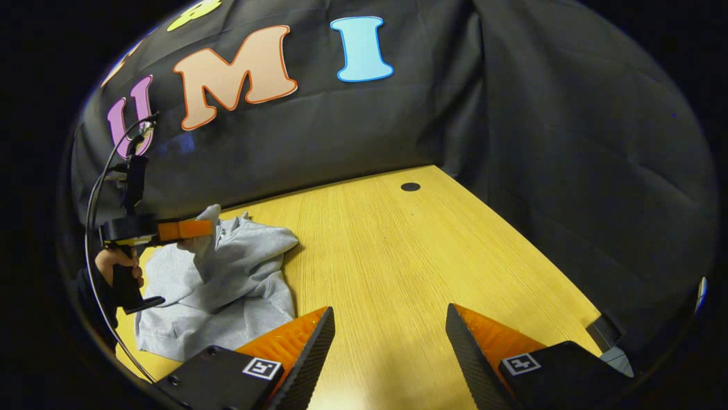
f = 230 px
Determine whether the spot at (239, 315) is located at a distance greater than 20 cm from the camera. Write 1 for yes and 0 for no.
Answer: 1
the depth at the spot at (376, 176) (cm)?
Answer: Roughly 72 cm
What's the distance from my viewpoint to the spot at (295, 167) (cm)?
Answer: Roughly 67 cm
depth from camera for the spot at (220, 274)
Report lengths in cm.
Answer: Roughly 32 cm
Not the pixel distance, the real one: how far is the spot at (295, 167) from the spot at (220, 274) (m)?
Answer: Roughly 0.45 m
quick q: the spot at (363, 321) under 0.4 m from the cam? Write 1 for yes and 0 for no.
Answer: 1
